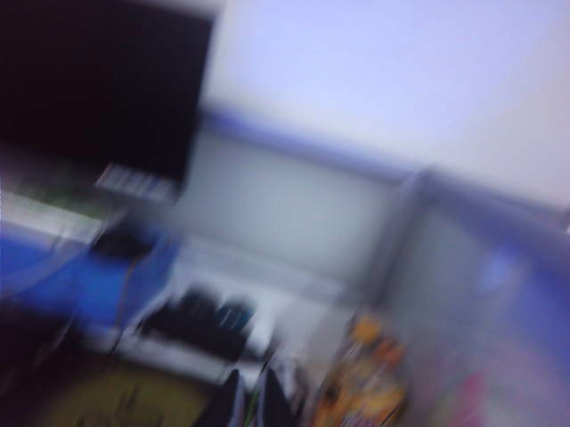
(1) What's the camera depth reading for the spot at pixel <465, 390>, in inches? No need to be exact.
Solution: 17in.
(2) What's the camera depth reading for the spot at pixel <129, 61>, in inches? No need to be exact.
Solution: 26in.
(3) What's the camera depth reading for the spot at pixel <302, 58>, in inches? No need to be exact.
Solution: 28in.
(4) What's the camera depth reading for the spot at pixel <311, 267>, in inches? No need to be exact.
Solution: 33in.
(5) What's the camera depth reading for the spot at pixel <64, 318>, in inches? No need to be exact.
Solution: 24in.
